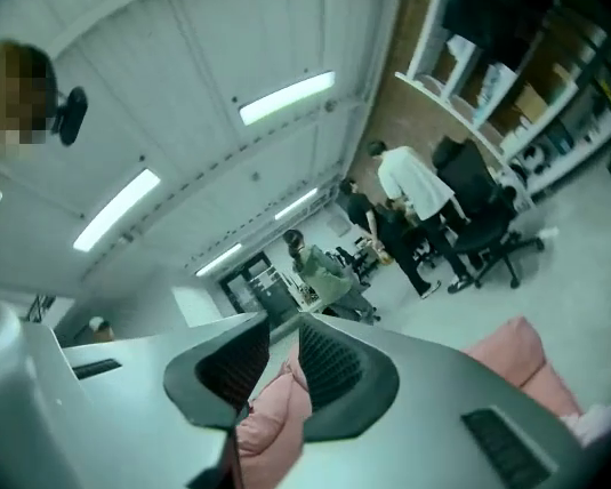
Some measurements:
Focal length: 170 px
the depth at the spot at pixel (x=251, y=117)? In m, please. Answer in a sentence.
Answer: It's 1.34 m away.
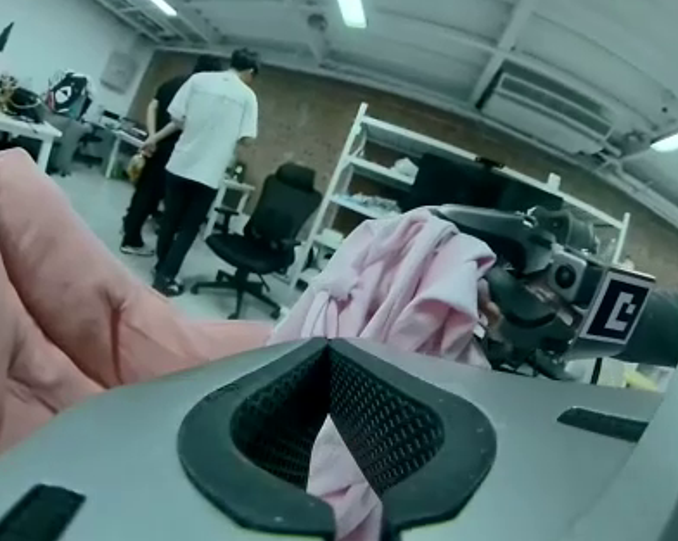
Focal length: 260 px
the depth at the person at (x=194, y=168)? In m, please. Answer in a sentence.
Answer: It's 1.32 m away.
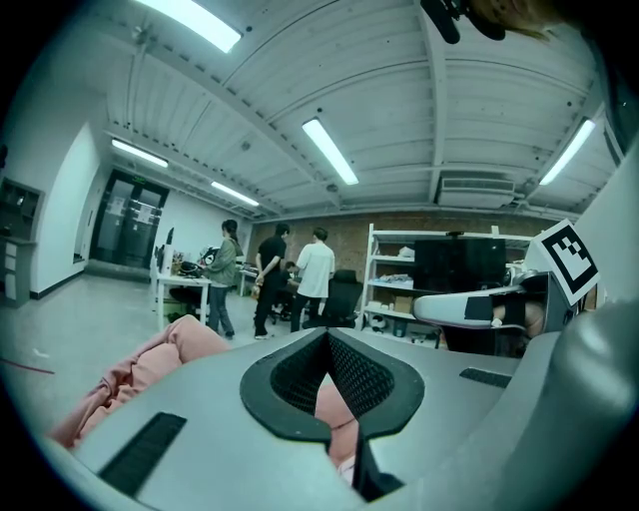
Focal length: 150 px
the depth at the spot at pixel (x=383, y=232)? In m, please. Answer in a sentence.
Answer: It's 2.36 m away.
